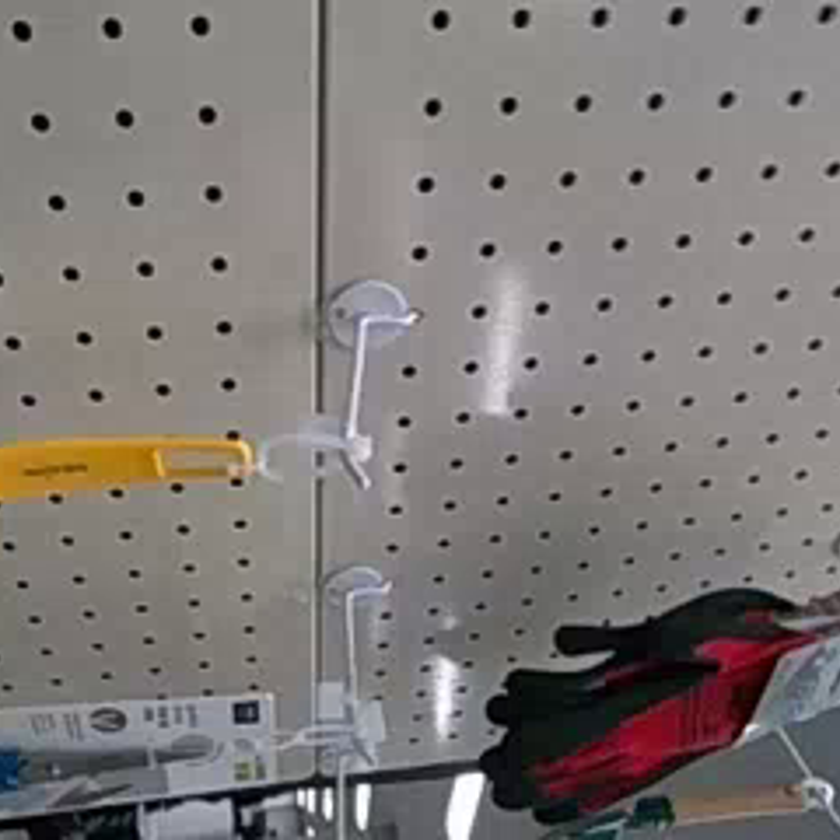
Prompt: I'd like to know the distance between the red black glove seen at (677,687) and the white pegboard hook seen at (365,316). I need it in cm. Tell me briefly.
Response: Best guess: 22.9 cm.

